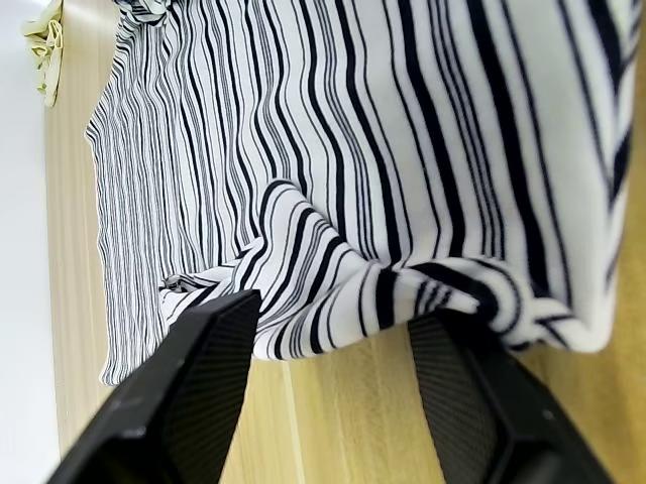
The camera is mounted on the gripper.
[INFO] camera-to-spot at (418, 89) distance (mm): 100
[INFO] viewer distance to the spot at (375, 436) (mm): 120
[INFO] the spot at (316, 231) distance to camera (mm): 126
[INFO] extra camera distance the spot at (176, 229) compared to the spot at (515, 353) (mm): 153
